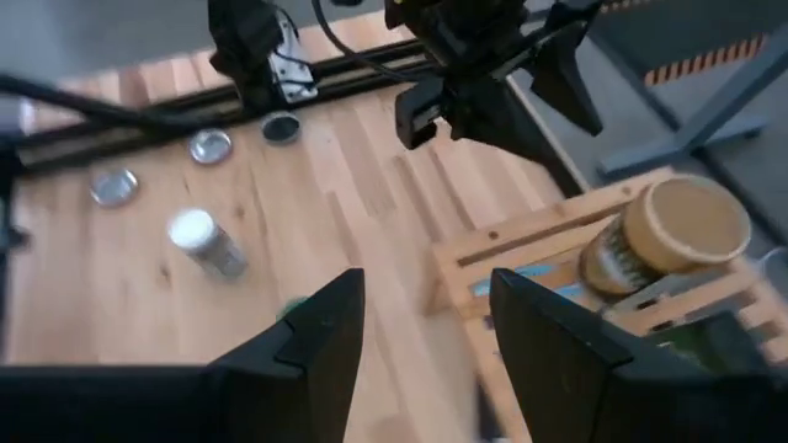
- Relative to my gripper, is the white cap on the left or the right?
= left
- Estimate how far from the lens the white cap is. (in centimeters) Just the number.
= 41.7
